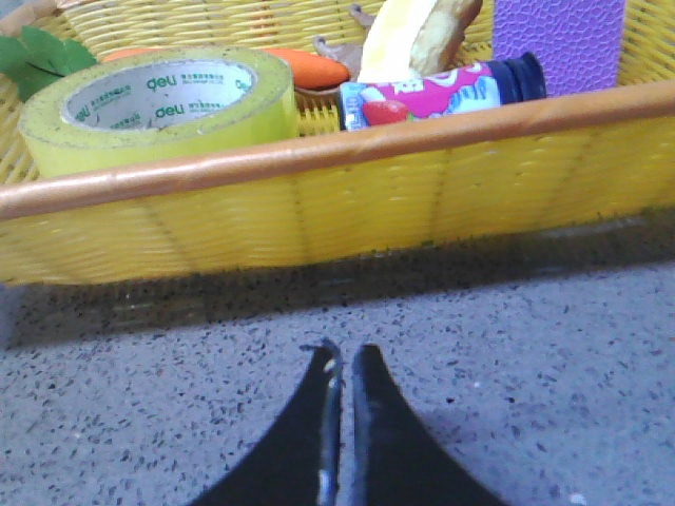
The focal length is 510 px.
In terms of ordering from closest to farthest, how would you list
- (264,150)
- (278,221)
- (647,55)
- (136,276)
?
(264,150) < (278,221) < (136,276) < (647,55)

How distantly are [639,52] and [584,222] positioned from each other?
16.0cm

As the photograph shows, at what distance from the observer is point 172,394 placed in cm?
16.5

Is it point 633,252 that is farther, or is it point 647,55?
point 647,55

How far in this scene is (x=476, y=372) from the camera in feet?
0.53

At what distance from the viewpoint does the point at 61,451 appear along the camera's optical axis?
15.3 centimetres

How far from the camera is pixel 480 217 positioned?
18.2 centimetres

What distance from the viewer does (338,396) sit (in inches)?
3.56

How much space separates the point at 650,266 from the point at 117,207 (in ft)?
0.60

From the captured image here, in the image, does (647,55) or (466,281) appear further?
(647,55)

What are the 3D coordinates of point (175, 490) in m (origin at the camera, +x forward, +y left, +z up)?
(0.140, 0.045, -0.067)

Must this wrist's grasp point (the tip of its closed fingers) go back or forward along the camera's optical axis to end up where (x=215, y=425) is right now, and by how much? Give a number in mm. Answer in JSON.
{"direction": "forward", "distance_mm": 38}

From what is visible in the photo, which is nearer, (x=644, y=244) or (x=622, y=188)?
(x=622, y=188)

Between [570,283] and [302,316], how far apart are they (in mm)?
98

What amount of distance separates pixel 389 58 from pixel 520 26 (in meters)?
0.07

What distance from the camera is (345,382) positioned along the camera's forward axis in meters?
0.10

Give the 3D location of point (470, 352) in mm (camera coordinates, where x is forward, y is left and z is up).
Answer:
(168, -42, -36)

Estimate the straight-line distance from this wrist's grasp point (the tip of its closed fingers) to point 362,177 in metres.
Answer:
0.06

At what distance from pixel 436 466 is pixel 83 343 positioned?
15.6 cm

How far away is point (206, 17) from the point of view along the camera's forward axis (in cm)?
36.6

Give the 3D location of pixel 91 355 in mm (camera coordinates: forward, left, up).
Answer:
(181, 87, -40)

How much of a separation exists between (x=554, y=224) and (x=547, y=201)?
0.02m

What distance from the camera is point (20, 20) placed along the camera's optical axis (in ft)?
1.04

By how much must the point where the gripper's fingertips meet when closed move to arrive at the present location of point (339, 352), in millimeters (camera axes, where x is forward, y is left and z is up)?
(-10, 1, 9)

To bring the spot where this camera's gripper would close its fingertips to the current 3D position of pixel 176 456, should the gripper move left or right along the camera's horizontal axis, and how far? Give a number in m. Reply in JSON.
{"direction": "left", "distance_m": 0.048}

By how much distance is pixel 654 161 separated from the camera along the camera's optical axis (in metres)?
0.16

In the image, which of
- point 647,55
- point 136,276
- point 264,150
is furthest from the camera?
point 647,55
